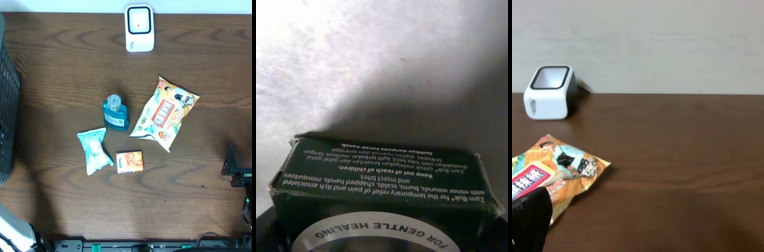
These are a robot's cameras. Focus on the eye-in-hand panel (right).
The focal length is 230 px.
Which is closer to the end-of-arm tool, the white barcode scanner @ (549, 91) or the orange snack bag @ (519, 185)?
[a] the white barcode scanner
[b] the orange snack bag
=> [b] the orange snack bag
